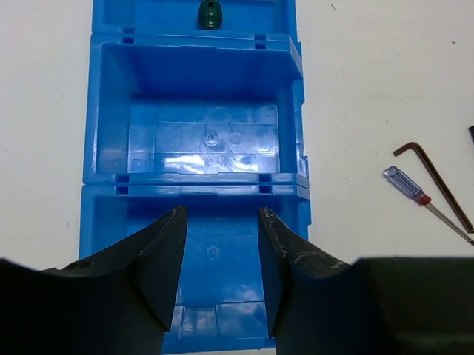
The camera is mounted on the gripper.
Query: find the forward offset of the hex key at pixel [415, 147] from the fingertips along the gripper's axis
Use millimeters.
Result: About 227 mm along the axis.
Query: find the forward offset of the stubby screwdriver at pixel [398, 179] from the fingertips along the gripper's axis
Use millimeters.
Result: About 178 mm along the axis.
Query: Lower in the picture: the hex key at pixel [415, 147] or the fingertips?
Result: In the picture, the fingertips appear lower than the hex key at pixel [415, 147].
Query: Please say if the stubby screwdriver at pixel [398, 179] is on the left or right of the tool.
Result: Confirmed: right.
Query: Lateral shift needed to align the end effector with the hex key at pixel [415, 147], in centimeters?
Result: It's 27.6 cm to the right.
